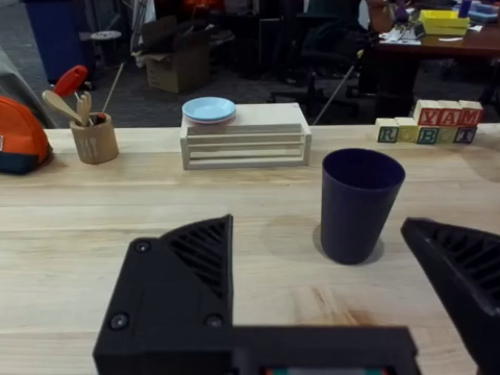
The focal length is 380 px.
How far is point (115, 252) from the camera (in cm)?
41.6
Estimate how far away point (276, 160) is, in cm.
55.1
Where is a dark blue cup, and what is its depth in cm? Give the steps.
Location: (364, 173)
Opposite edges: (360, 262), (364, 148)
Apparent size = √((364 − 360)² + (262 − 148)²) = 114 px
True size ≈ 11.6 cm
Distance = focal length × true size / apparent size = 380 × 11.6 / 114 = 38.7 cm
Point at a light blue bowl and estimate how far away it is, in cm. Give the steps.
Location: (208, 108)
Opposite edges: (182, 108), (234, 108)
Apparent size = 234 − 182 = 52 px
True size ≈ 7.7 cm
Distance = focal length × true size / apparent size = 380 × 7.7 / 52 = 56.3 cm
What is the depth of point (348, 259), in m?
0.390
